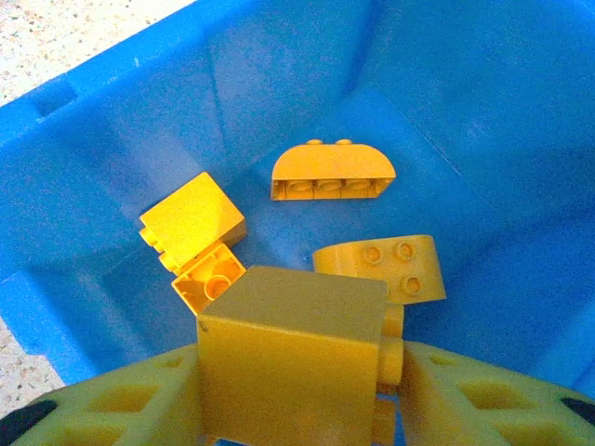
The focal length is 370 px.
Question: Find the depth of the blue tray seen at <279, 74>. Answer in millimeters.
Answer: Around 161 millimetres

Question: Tell me the distance from the camera to the yellow brick seen at <290, 339>. Answer in millimeters.
Answer: Around 74 millimetres

Question: What's the distance from my viewpoint to the point at <313, 431> (millimeters)?
Answer: Around 77 millimetres

Question: For this image, determine the depth of the point at <217, 347>. Answer in millimeters.
Answer: Around 78 millimetres

Question: In terms of depth, which comes first from the camera: the point at <124, 74> or the point at <310, 59>?
Answer: The point at <124, 74>

Question: which is nearer, the point at <52, 360> or the point at <337, 60>
Answer: The point at <52, 360>

